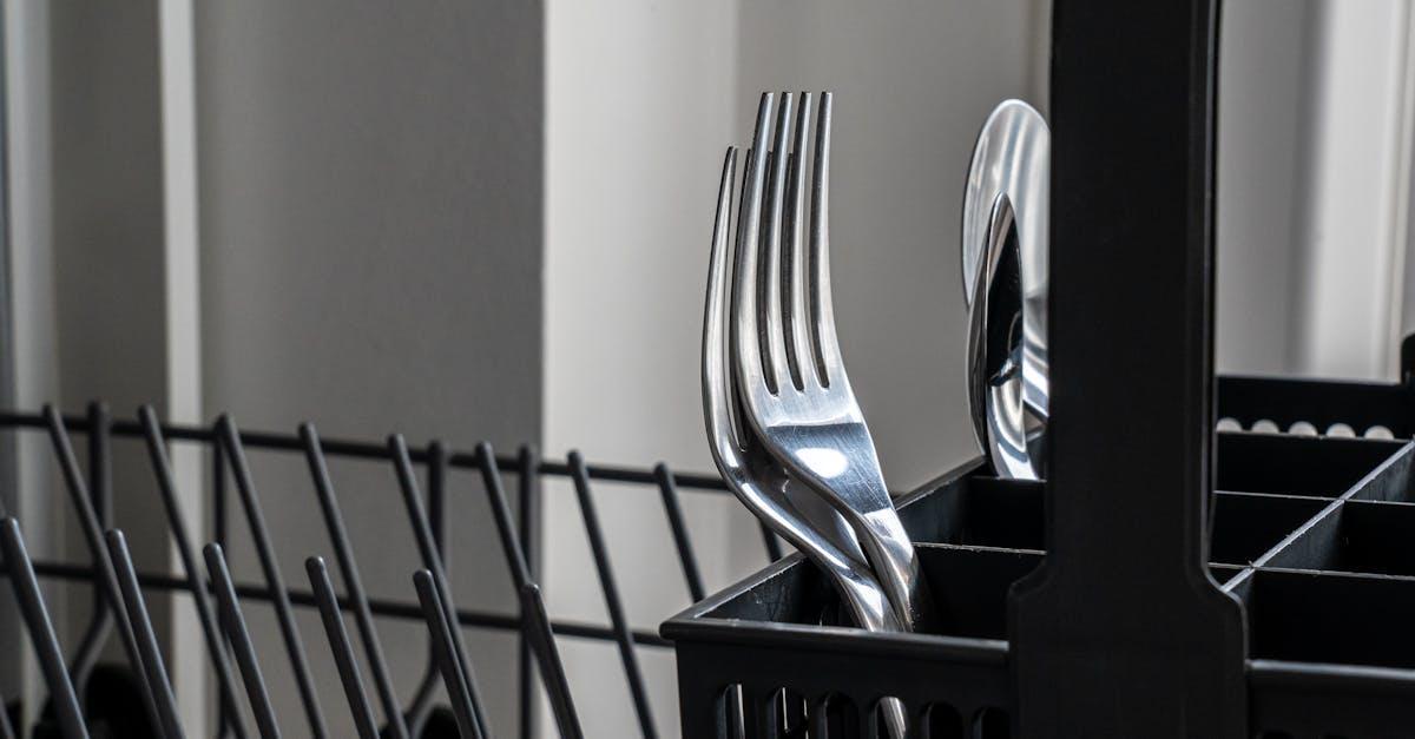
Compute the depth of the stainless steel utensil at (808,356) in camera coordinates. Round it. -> 17 inches
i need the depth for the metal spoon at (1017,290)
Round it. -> 19 inches
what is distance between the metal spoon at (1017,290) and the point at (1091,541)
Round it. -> 6 inches
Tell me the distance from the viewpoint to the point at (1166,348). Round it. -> 13 inches
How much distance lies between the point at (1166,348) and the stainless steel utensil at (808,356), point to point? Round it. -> 5 inches
